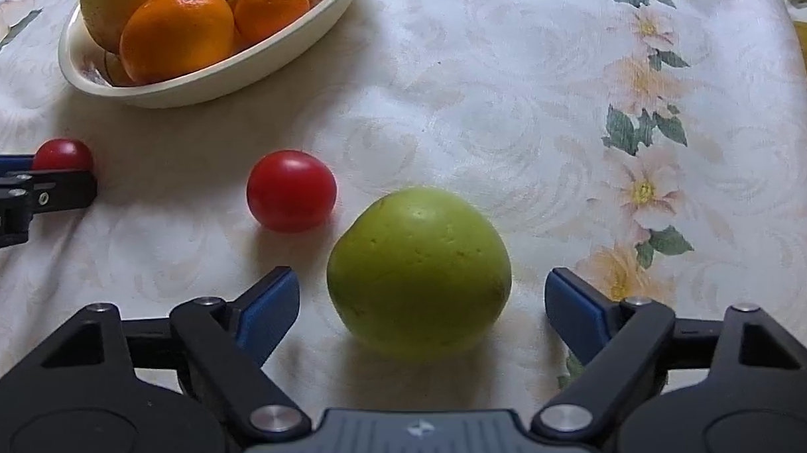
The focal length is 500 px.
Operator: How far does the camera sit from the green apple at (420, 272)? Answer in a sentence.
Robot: The green apple at (420, 272) sits about 10.8 cm away.
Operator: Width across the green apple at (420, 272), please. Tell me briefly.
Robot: Somewhere near 4.2 cm.
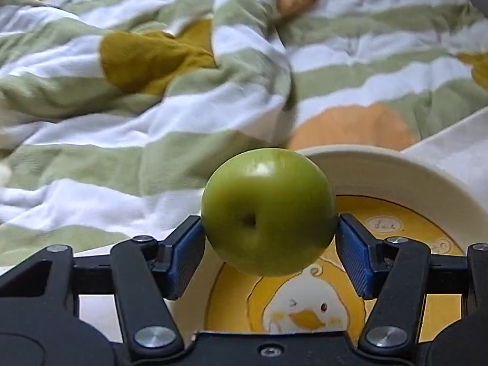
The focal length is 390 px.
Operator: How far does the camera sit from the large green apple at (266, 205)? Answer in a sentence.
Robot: The large green apple at (266, 205) sits about 12.3 cm away.
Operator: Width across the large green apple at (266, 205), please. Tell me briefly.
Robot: Somewhere near 4.5 cm.
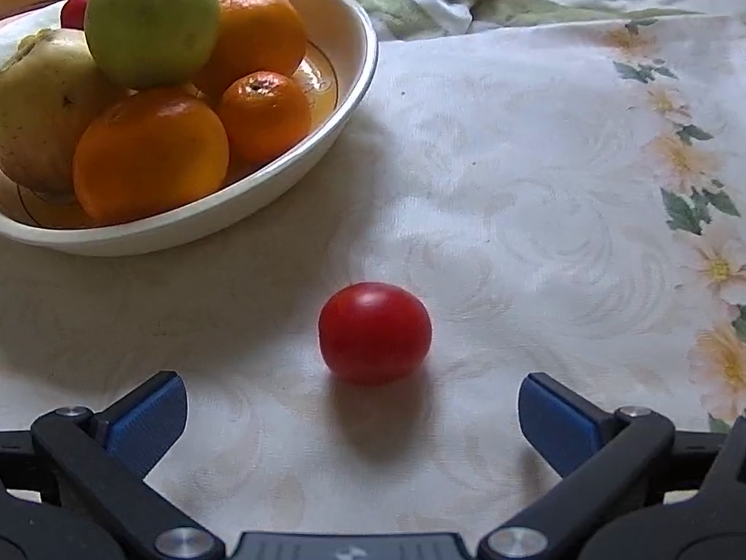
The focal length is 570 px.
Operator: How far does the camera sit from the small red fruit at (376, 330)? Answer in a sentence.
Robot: The small red fruit at (376, 330) sits about 15.3 cm away.
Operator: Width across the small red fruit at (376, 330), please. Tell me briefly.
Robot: Somewhere near 3.2 cm.
